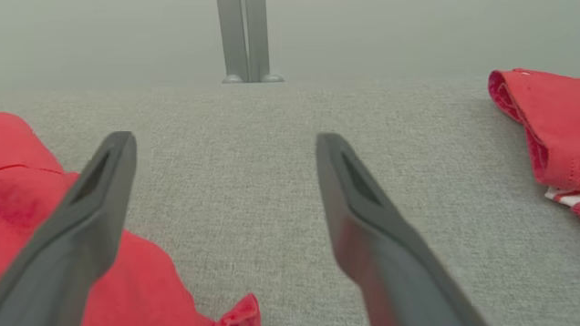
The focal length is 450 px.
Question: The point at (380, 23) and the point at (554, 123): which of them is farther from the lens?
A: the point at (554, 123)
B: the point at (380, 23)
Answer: B

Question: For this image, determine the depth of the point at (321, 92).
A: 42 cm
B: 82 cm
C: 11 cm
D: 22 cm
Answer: A

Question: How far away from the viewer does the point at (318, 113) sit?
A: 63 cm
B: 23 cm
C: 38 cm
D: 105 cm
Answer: C

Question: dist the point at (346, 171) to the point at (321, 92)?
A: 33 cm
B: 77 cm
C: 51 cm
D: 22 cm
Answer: A

